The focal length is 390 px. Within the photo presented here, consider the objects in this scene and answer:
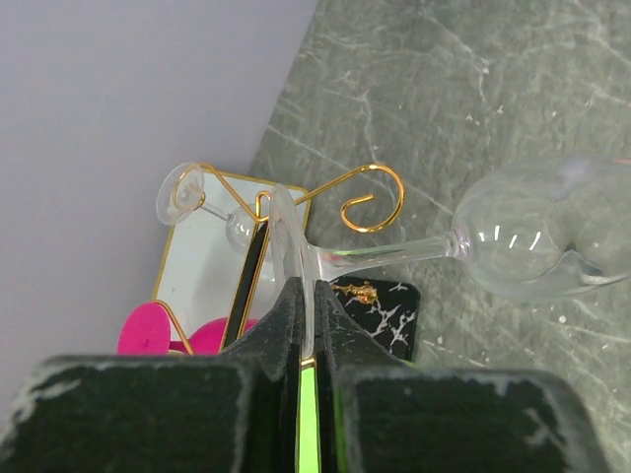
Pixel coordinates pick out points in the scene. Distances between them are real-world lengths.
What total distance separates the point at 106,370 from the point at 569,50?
2.153 ft

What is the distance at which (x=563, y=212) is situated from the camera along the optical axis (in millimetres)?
166

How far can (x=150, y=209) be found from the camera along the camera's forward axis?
62.2cm

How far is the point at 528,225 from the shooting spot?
0.167m

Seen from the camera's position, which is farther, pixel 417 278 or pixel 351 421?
pixel 417 278

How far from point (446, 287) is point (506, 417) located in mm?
512

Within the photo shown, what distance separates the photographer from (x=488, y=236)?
0.170 metres

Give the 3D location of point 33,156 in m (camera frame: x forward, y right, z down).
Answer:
(0.476, -0.351, -0.103)

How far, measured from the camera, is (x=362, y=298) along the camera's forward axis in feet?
1.803

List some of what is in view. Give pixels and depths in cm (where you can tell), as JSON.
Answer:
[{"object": "clear wine glass", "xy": [537, 241]}, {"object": "pink glass", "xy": [148, 329]}, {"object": "wine glass rack", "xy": [372, 197]}, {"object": "gold-rimmed white tray", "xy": [207, 262], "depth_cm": 61.0}]

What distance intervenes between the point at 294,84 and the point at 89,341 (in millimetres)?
587

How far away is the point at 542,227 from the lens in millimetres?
166

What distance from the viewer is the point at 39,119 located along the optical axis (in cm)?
47.2

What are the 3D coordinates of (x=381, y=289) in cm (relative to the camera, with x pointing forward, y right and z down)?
(54.1, 9.3, 7.0)

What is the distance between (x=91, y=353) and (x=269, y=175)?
0.423 meters

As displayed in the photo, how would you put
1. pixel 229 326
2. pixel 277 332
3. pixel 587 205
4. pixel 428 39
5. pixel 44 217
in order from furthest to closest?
1. pixel 428 39
2. pixel 44 217
3. pixel 229 326
4. pixel 587 205
5. pixel 277 332

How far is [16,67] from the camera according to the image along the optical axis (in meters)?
0.441

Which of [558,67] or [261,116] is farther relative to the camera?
[261,116]
